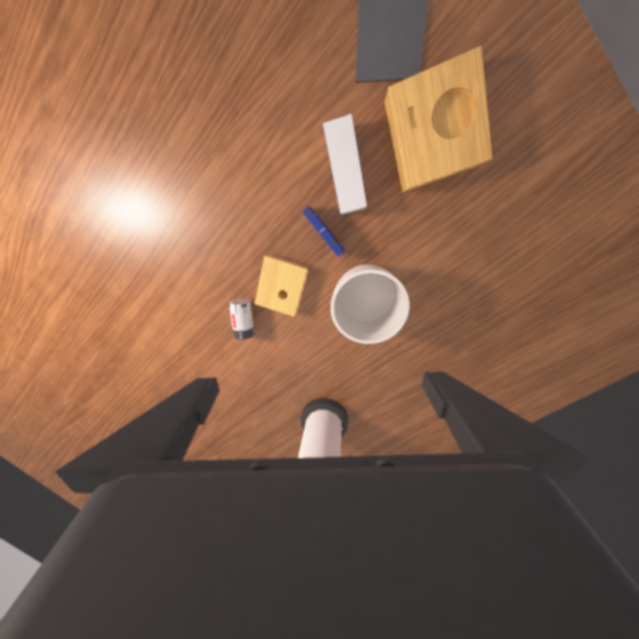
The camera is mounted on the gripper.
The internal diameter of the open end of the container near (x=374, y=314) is 9.3 cm.
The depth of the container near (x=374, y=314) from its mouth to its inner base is 7.0 cm.
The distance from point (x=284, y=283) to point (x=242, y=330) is 10.4 cm.
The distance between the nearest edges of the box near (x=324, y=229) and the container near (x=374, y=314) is 2.6 cm.
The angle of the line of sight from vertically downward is 21°.
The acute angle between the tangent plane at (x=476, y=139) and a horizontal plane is 0°.
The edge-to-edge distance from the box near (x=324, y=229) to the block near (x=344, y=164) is 2.7 cm.
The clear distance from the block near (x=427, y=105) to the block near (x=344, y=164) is 4.5 cm.
